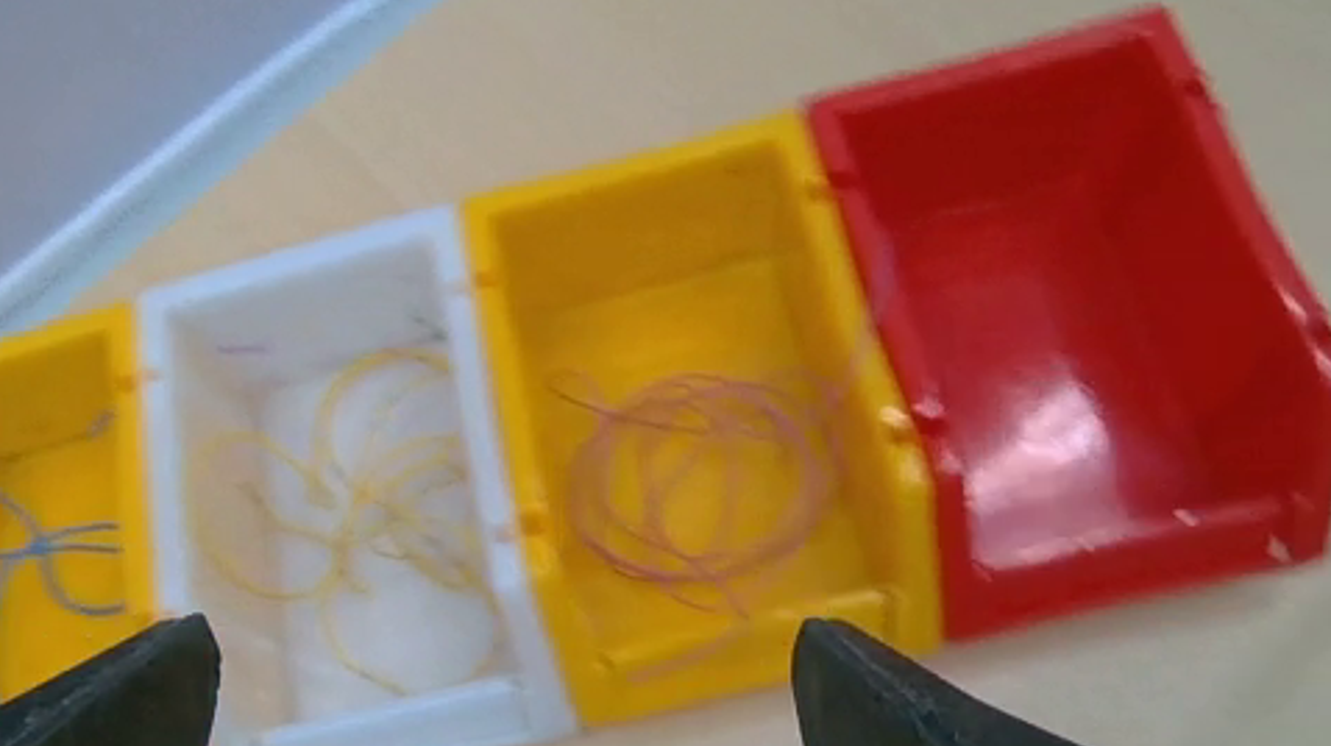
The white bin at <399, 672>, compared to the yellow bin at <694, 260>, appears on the left side in the image.
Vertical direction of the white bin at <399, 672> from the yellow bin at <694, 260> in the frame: down
